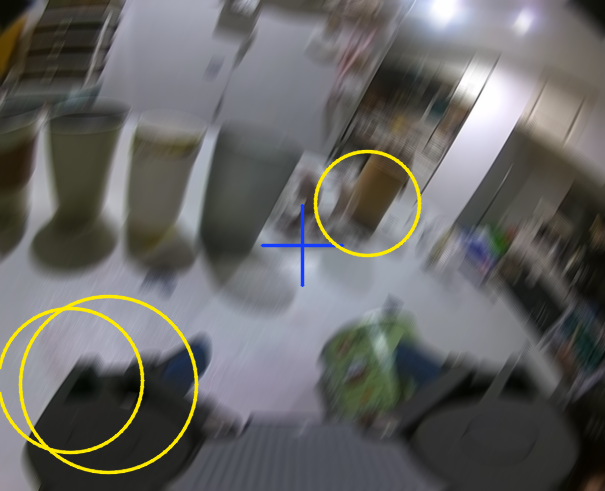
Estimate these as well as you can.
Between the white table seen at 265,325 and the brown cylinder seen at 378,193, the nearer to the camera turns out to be the white table.
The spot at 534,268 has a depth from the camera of 1.261 m.
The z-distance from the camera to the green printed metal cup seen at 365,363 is 0.160 m.
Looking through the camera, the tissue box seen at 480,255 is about 0.545 m away.
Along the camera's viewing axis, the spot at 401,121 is 2.851 m out.
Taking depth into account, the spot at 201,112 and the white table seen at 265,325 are 1.122 m apart.
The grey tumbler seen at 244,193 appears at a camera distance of 0.222 m.
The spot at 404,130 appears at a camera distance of 2.622 m.
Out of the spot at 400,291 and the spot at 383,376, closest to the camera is the spot at 383,376.
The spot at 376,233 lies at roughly 0.479 m from the camera.
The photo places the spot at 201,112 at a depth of 0.986 m.
